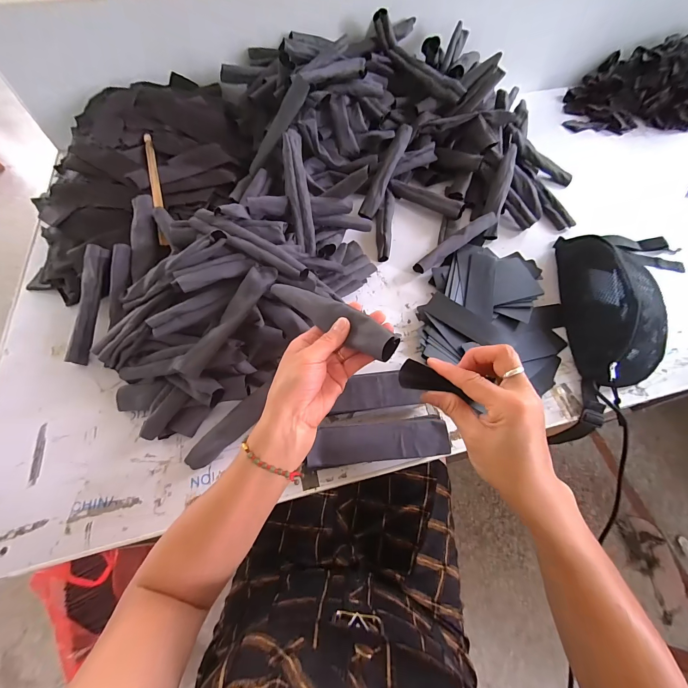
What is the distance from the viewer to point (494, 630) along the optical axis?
0.92 m

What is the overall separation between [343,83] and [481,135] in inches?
11.57

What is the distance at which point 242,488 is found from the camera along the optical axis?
30.1 centimetres

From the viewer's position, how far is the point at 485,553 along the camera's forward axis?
3.244ft

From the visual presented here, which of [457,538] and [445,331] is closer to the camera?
[445,331]

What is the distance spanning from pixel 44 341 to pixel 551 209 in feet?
3.13

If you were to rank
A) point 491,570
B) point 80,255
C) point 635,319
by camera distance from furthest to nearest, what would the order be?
point 491,570 → point 80,255 → point 635,319

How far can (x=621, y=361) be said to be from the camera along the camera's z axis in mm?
457

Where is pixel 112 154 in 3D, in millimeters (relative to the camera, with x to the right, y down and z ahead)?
(-414, -339, 564)

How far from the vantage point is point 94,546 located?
37.3 centimetres

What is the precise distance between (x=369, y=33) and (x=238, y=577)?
111.1cm

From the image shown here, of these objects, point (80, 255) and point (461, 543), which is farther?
point (461, 543)

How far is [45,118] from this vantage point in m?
0.71

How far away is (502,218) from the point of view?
64.1cm

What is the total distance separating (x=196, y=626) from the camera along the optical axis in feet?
0.96

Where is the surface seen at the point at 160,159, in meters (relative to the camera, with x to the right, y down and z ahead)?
(-0.347, -0.349, 0.596)

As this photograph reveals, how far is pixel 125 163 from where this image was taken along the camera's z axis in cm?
56.2

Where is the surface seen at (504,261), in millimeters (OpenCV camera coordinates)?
(292, -150, 571)

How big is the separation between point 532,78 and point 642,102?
283mm

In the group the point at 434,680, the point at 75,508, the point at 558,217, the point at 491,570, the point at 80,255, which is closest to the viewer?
the point at 434,680

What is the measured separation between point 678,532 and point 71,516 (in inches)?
64.40

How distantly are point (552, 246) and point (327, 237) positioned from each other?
43.7 centimetres

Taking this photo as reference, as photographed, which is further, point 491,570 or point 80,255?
point 491,570
